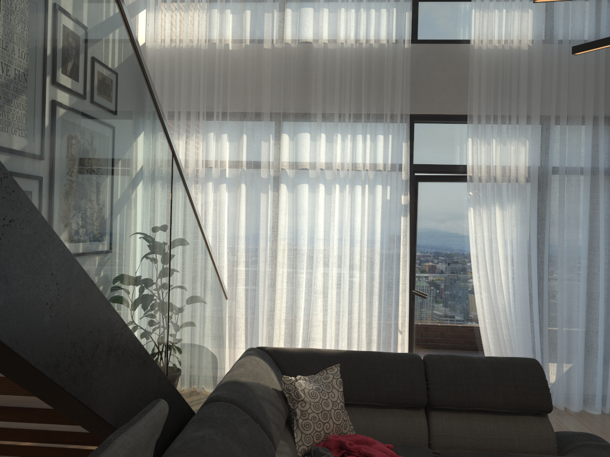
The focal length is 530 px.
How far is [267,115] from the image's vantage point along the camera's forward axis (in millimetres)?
4515

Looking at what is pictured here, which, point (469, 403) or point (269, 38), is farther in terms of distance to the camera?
point (269, 38)

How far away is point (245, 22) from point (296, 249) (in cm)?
204

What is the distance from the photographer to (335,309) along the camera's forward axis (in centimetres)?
451

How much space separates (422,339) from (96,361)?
13.0 feet

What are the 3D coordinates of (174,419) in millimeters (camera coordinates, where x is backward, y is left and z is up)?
(-2032, 501, -737)

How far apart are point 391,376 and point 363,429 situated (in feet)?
1.03

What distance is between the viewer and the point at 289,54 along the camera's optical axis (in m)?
4.63

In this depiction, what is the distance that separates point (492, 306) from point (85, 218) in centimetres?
357

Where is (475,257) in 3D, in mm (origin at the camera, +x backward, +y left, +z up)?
(-4334, -1395, -242)

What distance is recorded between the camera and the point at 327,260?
448 cm

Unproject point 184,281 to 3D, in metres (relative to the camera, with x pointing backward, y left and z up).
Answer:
(-2.25, 0.51, -0.22)

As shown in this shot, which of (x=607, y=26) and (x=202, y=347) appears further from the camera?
(x=607, y=26)

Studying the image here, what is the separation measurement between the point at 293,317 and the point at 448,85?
241cm

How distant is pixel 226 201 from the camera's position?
455 centimetres

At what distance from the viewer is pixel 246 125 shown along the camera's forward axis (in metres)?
4.56

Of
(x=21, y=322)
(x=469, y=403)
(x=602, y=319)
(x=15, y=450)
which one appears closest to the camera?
(x=21, y=322)

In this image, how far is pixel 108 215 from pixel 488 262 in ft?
11.5

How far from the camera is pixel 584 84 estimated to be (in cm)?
437

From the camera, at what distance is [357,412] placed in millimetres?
2827

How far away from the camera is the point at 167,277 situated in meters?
2.04

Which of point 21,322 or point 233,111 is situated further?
point 233,111

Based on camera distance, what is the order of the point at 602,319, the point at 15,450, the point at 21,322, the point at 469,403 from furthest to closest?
1. the point at 602,319
2. the point at 469,403
3. the point at 15,450
4. the point at 21,322
